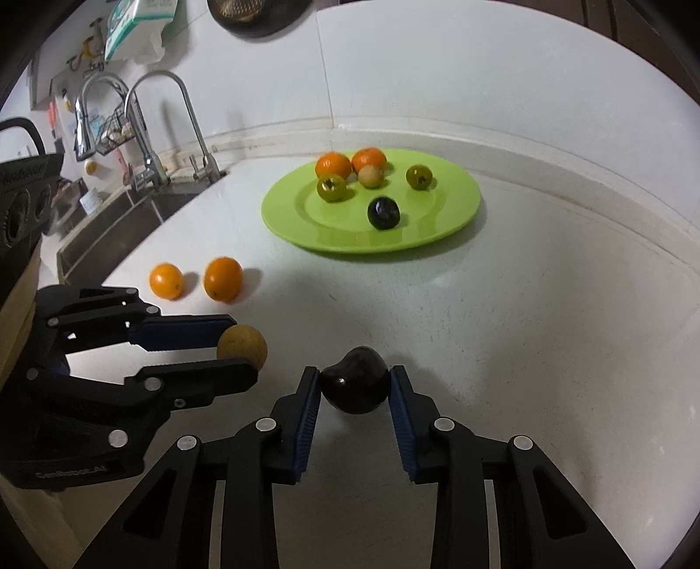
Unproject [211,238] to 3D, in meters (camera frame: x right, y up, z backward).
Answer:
(-0.156, 0.069, -0.263)

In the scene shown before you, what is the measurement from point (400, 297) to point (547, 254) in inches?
5.70

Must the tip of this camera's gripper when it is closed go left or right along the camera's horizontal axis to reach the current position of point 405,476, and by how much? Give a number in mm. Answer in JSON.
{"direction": "right", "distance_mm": 24}

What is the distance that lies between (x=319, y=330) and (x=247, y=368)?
0.216 ft

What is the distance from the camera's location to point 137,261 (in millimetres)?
269

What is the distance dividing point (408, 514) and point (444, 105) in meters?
0.394

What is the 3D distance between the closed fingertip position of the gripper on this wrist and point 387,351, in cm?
3.2

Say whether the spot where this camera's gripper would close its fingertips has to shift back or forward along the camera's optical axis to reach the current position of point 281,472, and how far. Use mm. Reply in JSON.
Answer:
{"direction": "back", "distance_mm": 66}

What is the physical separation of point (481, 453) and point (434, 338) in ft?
0.308

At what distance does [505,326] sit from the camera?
0.504ft

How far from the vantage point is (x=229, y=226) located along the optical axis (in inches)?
10.76

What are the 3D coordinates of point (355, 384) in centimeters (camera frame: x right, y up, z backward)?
(0.1, -3.4, -10.7)

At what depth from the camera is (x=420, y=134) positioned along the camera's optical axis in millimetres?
297

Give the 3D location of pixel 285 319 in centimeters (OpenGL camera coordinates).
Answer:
(-4.6, -1.2, -17.8)

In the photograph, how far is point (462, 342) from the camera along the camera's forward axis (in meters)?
0.152

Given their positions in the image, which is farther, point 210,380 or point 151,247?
point 151,247

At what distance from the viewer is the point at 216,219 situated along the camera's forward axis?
29.2 cm

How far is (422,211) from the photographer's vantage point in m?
0.233

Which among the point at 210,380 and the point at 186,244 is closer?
the point at 210,380

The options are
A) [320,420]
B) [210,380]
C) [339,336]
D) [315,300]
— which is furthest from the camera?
[315,300]

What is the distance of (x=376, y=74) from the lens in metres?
0.262

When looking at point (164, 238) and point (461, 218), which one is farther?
point (164, 238)

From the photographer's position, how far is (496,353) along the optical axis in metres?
0.143

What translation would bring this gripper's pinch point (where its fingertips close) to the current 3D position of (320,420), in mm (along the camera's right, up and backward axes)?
(-18, -26, -2)

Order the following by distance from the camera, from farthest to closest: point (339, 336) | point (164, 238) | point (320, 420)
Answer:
point (164, 238)
point (339, 336)
point (320, 420)

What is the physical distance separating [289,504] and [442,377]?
10.5 cm

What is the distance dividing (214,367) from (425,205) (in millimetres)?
223
